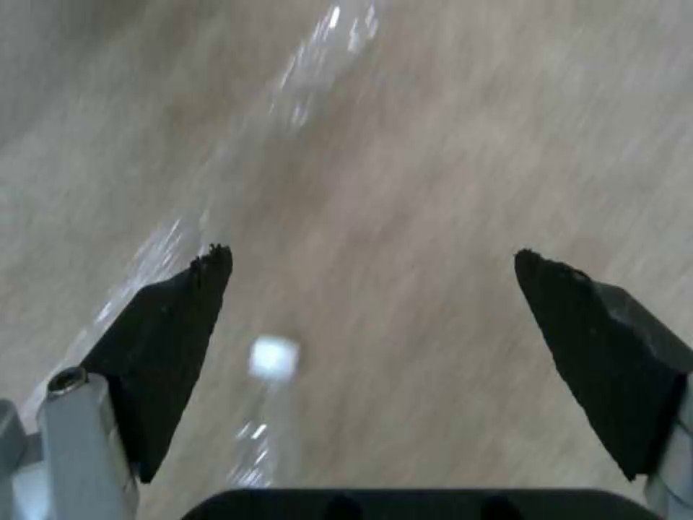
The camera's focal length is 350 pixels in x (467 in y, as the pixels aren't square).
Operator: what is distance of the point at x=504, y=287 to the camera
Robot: Looks like 30.5 centimeters.
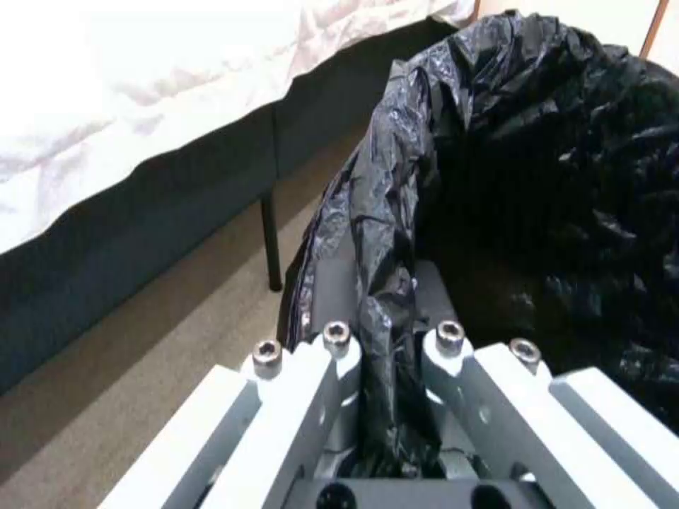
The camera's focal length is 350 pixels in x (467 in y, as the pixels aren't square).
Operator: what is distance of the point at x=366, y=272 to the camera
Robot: Looks like 10.2 centimeters.
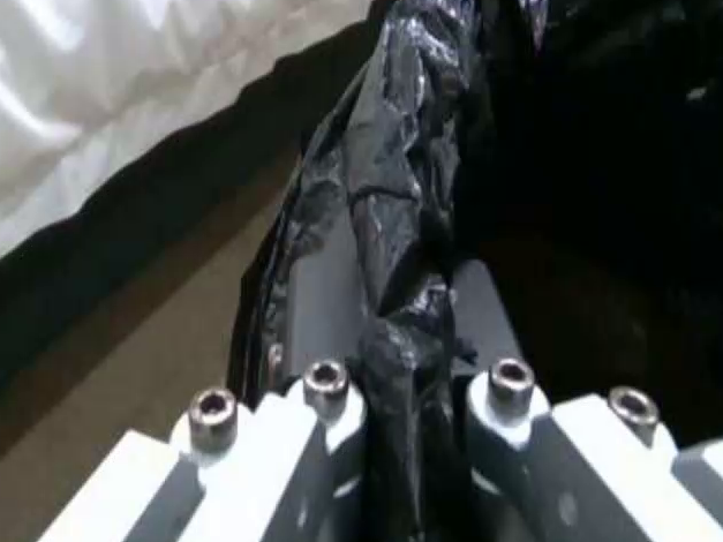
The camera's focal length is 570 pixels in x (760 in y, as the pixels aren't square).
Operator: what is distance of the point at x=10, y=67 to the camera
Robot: Looks like 33.3 centimeters.
